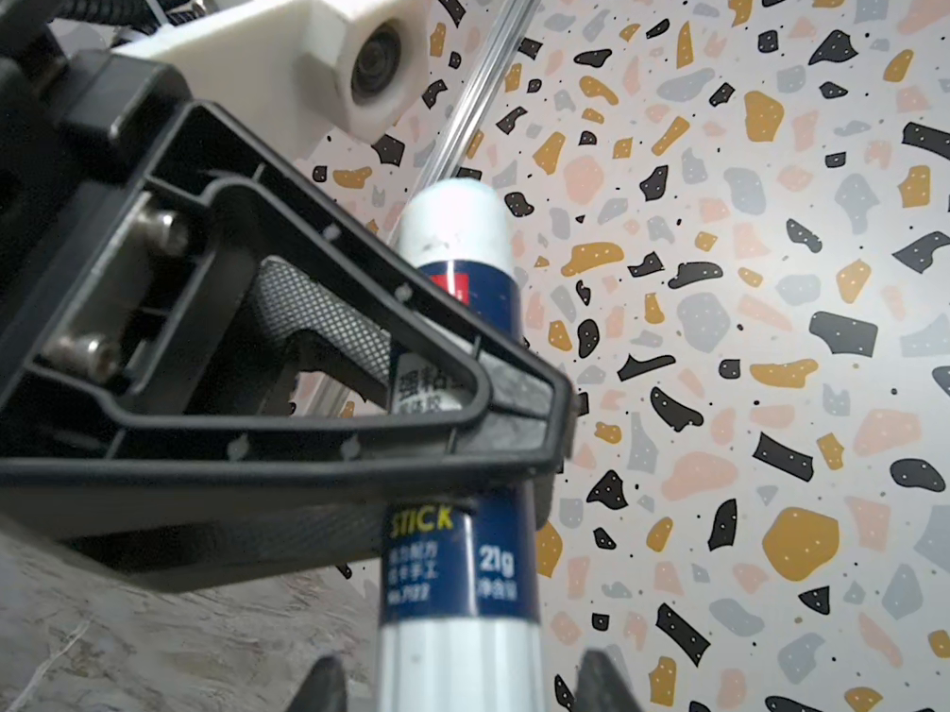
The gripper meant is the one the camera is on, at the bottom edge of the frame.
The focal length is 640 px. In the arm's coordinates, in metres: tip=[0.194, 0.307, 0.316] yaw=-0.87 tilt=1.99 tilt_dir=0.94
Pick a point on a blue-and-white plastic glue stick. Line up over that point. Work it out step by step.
Blue-and-white plastic glue stick: pixel (460, 687)
Spot straight below the gripper: (454, 684)
Gap right in the image ~ -0.002 m
Gap up in the image ~ -0.010 m
Image right, in the arm's axes = (cos(yaw), sin(yaw)) = (cos(-0.87), sin(-0.87)) = (0.645, -0.764)
Image up, in the arm's axes = (-sin(yaw), cos(yaw)) = (0.764, 0.645)
Move = gap right * image right + gap up * image up = -0.002 * (0.645, -0.764) + (-0.010) * (0.764, 0.645) = (-0.009, -0.005) m
New position = tip + move = (0.194, 0.307) + (-0.009, -0.005) = (0.185, 0.302) m
Distance to move = sqrt((-0.009)**2 + (-0.005)**2) = 0.010 m
Lined up before moving (within 0.02 m)? 0.010 < 0.02, so yes
